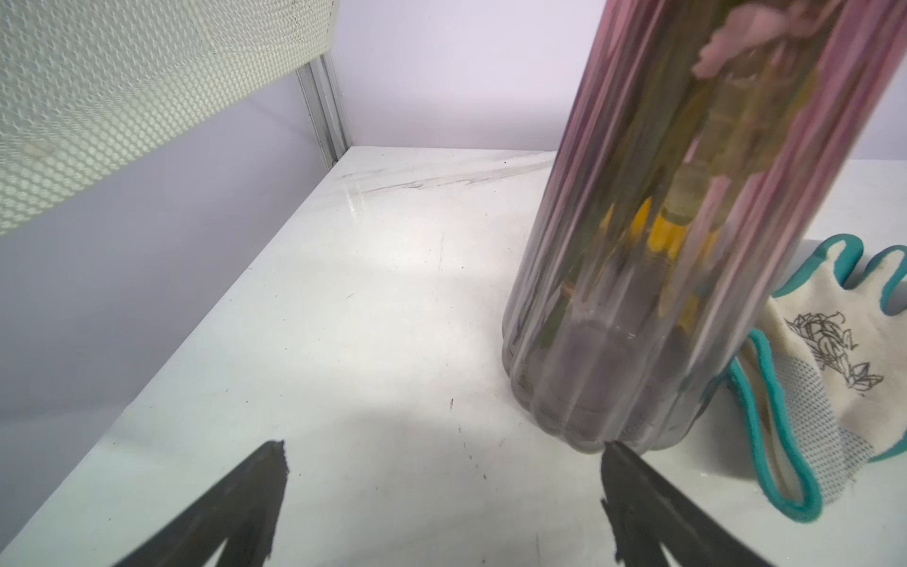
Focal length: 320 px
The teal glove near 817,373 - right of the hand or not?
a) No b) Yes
b
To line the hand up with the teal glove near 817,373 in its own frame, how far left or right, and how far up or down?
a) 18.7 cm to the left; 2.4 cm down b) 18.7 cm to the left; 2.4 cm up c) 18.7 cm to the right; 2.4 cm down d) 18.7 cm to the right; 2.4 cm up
c
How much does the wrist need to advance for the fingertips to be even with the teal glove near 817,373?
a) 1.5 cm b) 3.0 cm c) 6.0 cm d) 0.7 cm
c
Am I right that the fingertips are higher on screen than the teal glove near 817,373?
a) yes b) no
b
